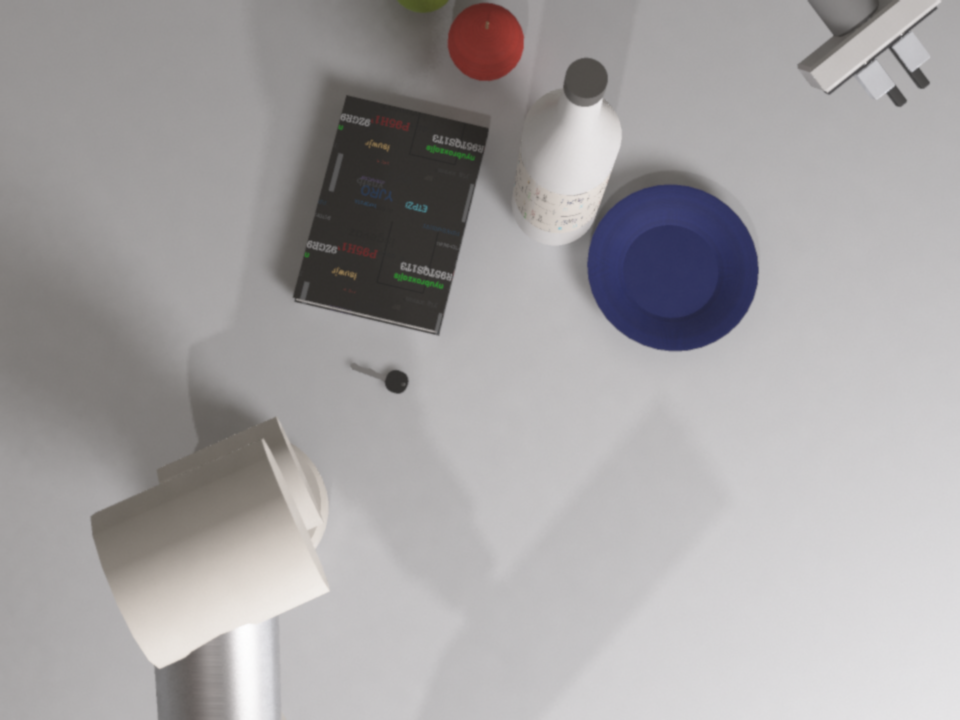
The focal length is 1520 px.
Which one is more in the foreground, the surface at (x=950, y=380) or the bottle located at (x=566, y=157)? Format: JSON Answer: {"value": "bottle located at (x=566, y=157)"}
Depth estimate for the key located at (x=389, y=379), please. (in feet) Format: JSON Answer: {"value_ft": 4.3}
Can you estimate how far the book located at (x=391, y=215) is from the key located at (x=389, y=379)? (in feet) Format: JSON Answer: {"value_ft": 0.5}
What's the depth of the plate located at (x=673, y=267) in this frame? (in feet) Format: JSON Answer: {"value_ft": 4.4}
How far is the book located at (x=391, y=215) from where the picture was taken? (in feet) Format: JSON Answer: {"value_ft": 4.4}
